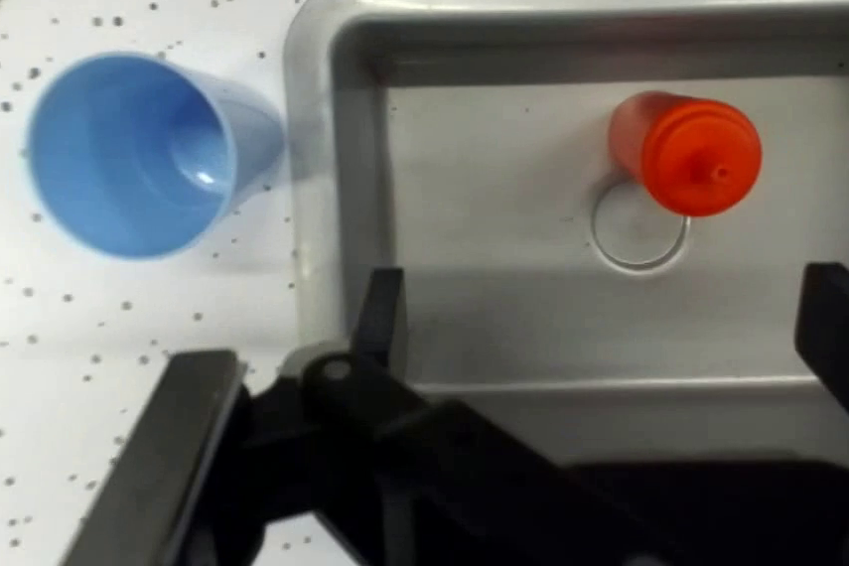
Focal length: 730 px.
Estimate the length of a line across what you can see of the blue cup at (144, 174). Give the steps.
True size ≈ 4.9 cm
Edges: (57, 78), (199, 234)
Size in pixels = sqrt((199 - 57)^2 + (234 - 78)^2) = 211 px
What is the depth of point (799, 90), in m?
0.288
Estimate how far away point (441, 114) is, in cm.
29.2
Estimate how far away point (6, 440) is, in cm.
25.7
